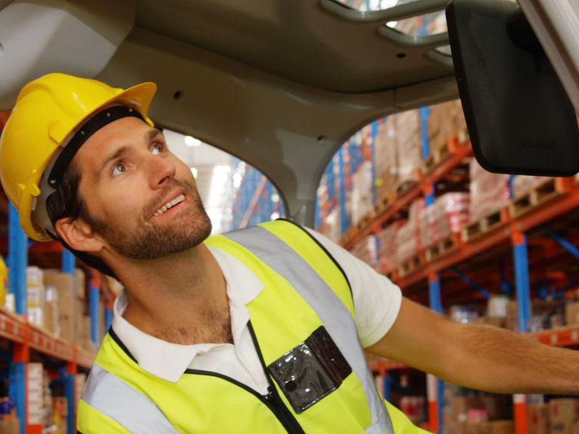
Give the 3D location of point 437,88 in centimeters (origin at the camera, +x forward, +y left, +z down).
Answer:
(244, -42, -37)

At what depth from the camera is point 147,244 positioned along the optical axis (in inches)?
73.9

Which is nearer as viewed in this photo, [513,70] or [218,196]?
[513,70]

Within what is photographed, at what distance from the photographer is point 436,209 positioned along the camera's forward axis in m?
8.07

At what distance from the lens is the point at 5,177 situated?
6.19 ft

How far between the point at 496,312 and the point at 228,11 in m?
5.83

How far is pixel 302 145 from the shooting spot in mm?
2715

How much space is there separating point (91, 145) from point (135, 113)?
0.54ft

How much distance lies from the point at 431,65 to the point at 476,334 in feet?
2.51

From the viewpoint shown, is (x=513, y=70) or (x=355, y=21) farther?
(x=355, y=21)

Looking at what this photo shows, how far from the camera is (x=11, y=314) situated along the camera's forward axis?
186 inches

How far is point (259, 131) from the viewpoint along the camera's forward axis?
2.60m

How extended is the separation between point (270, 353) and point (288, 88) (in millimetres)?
871

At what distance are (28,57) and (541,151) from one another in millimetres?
949

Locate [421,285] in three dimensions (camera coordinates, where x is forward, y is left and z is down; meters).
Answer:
(10.67, -1.65, 0.86)

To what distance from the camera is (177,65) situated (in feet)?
7.18

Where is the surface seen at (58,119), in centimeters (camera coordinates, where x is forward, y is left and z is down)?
(178, 48, -20)

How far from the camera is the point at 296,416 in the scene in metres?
1.83

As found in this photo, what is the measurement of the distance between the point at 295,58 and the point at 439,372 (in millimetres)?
901

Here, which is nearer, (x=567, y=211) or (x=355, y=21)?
(x=355, y=21)

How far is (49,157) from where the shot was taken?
1.82 meters

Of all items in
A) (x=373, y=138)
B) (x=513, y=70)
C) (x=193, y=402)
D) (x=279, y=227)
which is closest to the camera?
(x=513, y=70)

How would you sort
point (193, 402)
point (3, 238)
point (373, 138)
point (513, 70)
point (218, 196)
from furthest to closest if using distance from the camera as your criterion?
point (218, 196) → point (373, 138) → point (3, 238) → point (193, 402) → point (513, 70)
